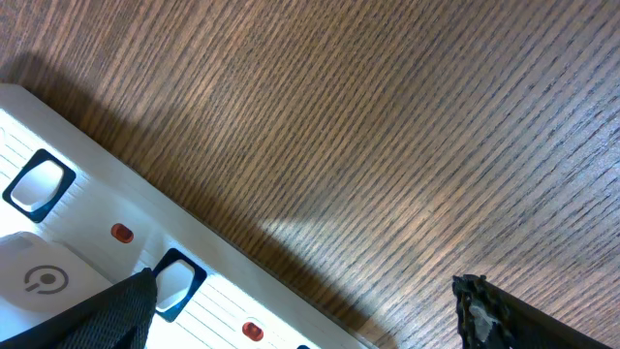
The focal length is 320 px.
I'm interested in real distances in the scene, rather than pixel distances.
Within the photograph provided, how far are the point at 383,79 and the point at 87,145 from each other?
10.7 centimetres

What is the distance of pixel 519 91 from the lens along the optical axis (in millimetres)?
96

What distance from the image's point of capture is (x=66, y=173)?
0.10 m

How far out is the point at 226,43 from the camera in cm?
10.7

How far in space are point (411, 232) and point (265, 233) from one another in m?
0.05

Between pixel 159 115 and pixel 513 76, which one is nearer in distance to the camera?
pixel 513 76

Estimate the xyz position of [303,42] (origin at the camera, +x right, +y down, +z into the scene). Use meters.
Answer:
(-0.001, -0.043, 0.102)

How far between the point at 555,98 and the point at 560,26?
2.0cm

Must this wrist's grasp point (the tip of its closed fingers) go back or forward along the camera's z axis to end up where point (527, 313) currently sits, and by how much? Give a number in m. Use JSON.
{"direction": "back", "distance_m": 0.027}

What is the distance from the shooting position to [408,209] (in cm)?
10.9

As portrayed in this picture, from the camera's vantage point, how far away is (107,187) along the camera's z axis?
0.10 metres

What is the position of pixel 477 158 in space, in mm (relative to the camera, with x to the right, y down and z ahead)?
(56, -5, 102)

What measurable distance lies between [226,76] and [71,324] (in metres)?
0.08

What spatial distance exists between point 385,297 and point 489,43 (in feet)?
0.30

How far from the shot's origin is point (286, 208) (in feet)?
0.38

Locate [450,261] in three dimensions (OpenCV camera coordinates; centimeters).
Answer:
(5.1, 3.1, 11.1)

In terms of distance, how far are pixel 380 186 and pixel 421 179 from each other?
0.01m

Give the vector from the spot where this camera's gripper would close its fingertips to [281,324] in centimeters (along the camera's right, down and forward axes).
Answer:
(-0.8, 1.6, 1.0)

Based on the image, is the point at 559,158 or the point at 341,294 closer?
the point at 559,158

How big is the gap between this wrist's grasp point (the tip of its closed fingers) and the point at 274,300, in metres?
0.02

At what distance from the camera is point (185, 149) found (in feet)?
0.38

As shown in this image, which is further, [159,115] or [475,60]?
[159,115]

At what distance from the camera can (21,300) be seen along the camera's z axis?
75 millimetres

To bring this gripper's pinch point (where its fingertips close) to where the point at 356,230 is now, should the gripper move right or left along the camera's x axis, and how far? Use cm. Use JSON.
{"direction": "right", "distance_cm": 1.8}

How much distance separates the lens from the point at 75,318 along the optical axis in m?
0.06
